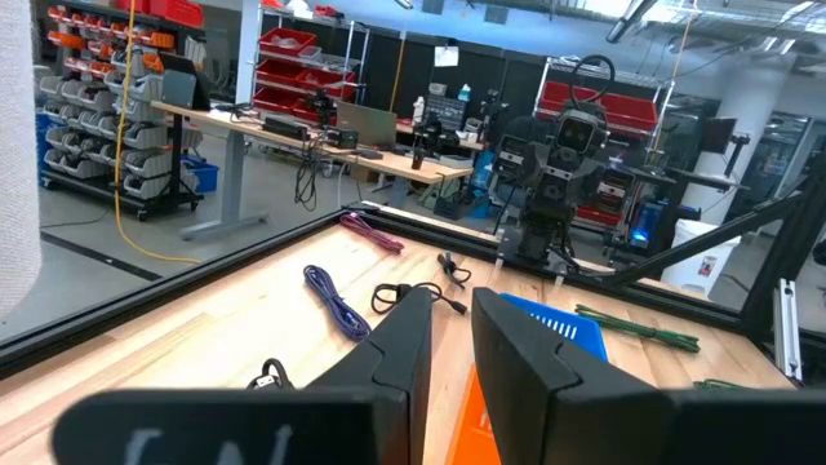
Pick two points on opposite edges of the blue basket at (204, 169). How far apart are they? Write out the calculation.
Real span ~ 24.3 cm
Opposite edges: (197, 193), (200, 162)
Span in the image = sqrt((200 - 197)**2 + (193 - 162)**2) = 31 px
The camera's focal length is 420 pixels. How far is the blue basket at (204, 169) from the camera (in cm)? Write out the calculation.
Depth = focal length * real span / span in the image = 420 * 24.3 / 31 = 329.2 cm
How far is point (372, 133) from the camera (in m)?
2.425
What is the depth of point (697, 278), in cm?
330.2
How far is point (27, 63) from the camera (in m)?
0.136
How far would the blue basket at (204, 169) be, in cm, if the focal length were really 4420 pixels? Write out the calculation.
Depth = focal length * real span / span in the image = 4420 * 24.3 / 31 = 3464.7 cm
